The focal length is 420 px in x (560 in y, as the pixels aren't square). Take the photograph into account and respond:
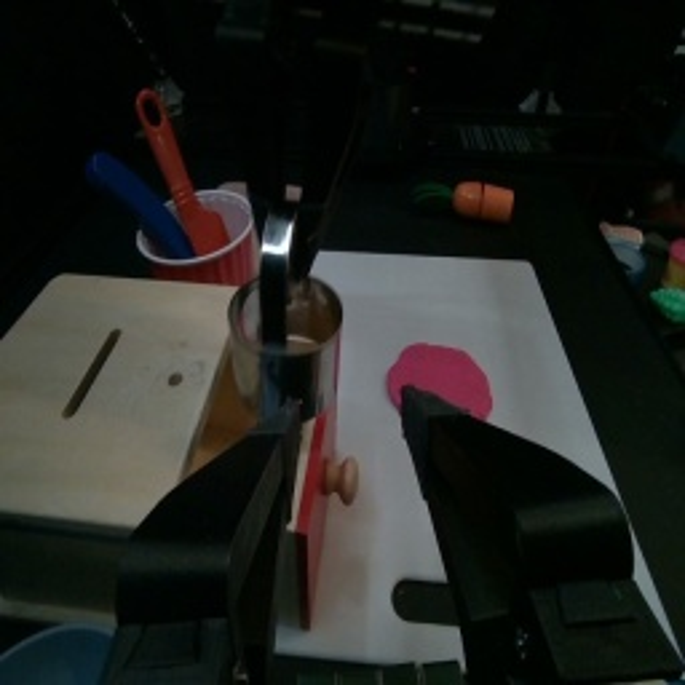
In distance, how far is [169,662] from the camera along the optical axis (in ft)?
0.217

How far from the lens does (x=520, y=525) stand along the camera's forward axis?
0.073 metres

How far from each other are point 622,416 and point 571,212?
1.103 feet

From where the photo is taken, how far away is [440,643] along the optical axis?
0.255 m

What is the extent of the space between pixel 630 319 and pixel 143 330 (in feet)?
1.628

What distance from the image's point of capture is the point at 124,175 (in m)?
0.313

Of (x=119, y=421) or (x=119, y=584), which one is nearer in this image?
(x=119, y=584)

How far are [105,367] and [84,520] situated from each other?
0.252 ft

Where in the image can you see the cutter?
(287, 322)

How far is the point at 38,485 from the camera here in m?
0.195

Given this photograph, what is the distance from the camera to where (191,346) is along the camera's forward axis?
0.255 m

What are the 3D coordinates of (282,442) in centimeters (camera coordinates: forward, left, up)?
(11.4, 1.6, -2.0)

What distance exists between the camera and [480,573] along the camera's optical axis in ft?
0.348

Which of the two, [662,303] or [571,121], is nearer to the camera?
[662,303]

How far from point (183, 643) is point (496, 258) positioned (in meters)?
0.541

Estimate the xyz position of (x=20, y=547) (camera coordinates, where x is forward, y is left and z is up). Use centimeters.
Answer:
(20.6, 16.1, -7.6)

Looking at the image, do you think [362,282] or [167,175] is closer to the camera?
[167,175]

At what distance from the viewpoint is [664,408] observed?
385 millimetres
